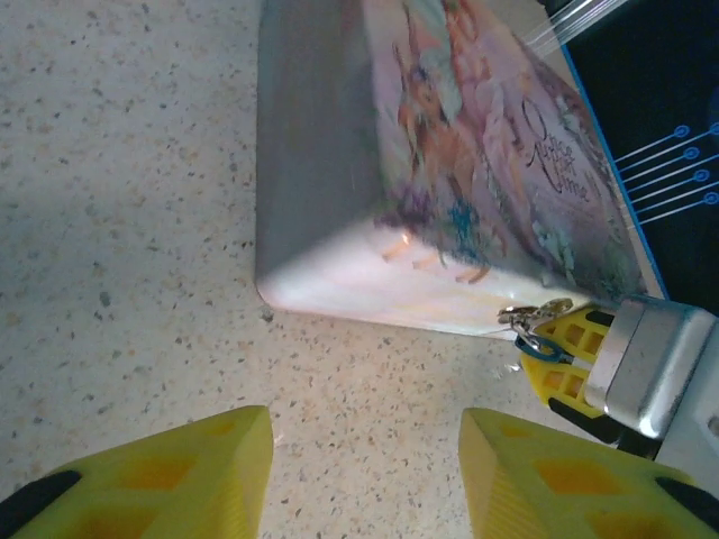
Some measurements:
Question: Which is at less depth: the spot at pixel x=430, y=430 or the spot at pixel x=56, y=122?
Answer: spot at pixel x=56, y=122

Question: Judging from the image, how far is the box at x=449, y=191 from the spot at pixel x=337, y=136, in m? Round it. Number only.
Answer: 0.04

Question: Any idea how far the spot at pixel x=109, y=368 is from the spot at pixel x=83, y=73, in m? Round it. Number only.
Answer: 0.12

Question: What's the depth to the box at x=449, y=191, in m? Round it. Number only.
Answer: 0.16

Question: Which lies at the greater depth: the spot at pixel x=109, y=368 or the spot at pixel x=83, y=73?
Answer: spot at pixel x=83, y=73

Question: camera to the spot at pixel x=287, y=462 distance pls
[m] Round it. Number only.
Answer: 0.18

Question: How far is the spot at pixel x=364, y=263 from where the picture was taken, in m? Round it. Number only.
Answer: 0.14

